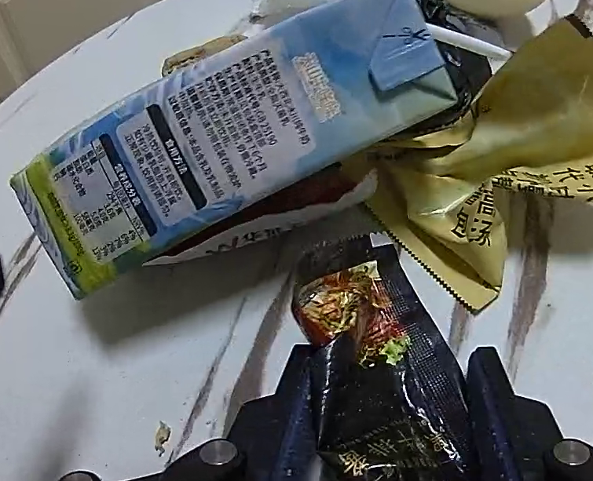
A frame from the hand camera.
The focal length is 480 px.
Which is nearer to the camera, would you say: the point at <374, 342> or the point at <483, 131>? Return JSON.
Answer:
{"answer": "point at <374, 342>"}
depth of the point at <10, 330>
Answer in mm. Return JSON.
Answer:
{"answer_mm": 161}
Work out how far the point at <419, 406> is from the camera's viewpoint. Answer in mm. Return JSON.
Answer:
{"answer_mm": 99}
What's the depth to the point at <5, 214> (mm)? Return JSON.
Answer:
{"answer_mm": 201}
